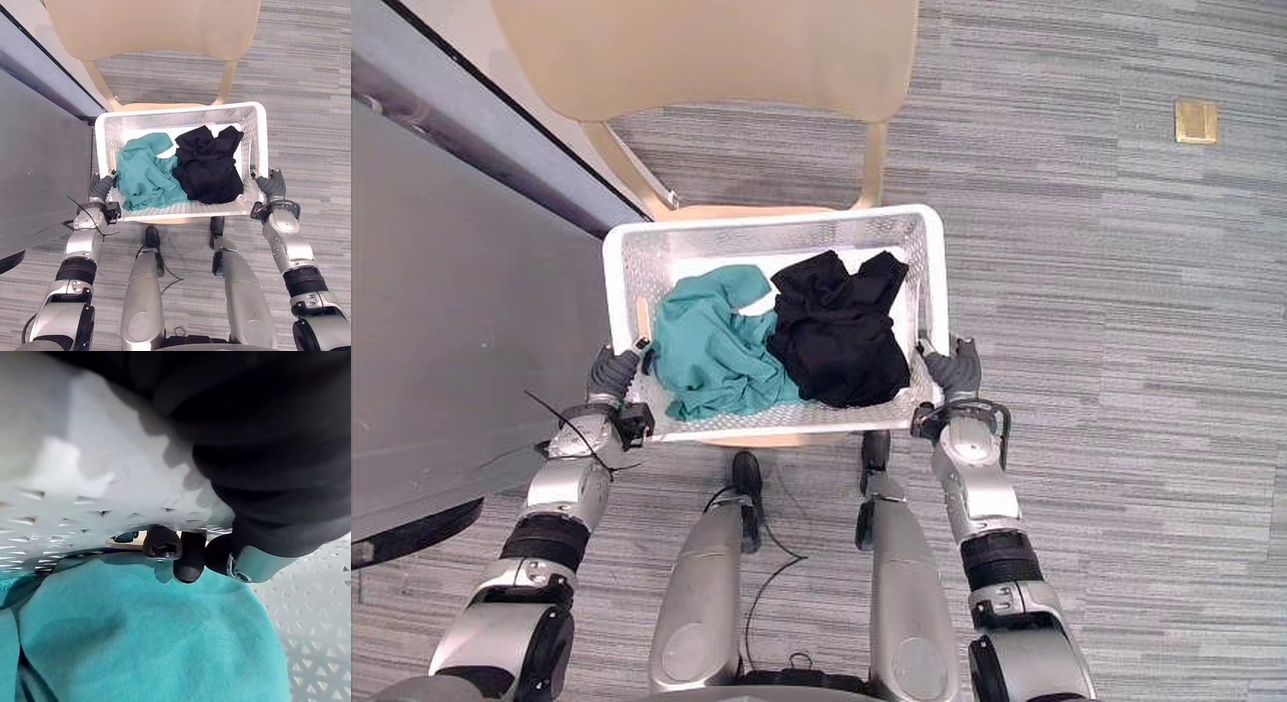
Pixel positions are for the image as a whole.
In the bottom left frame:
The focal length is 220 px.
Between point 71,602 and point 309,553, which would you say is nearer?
point 309,553

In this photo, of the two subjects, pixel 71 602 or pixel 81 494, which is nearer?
pixel 81 494

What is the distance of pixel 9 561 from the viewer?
0.345 feet

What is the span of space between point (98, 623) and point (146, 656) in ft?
0.09

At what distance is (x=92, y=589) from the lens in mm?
108

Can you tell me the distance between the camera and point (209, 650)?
106 mm

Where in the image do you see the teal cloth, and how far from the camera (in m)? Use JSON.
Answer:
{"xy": [145, 644], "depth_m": 0.097}

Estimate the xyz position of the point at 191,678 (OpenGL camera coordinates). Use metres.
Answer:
(0.007, -0.068, -0.098)

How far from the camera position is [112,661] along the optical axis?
0.09 meters

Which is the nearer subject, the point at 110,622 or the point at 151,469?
the point at 151,469

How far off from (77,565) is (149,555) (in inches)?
1.79

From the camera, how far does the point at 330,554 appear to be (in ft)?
0.49

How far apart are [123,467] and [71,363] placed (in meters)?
0.02

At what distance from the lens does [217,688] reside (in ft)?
0.32

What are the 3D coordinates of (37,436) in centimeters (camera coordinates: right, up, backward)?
(-3.0, 1.9, -4.8)

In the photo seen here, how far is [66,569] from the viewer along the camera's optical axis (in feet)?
0.37

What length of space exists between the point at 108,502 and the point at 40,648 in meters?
0.08

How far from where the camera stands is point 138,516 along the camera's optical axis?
8.9cm
